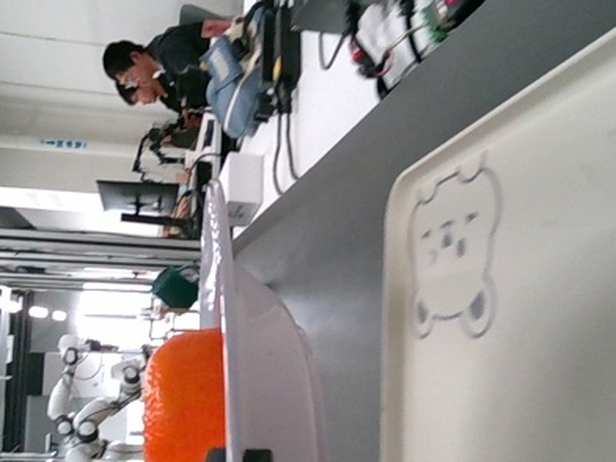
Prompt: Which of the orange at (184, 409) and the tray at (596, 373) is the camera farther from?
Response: the tray

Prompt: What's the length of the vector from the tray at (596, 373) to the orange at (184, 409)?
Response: 15.8 centimetres

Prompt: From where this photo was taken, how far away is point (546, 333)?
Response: 27.1 centimetres

